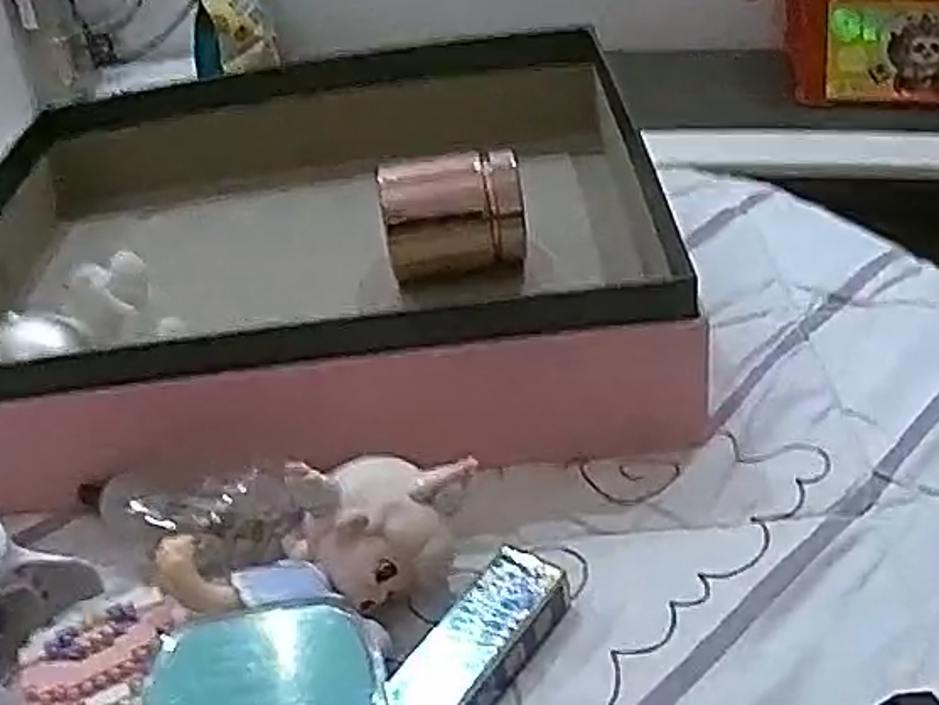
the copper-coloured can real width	5.0 centimeters
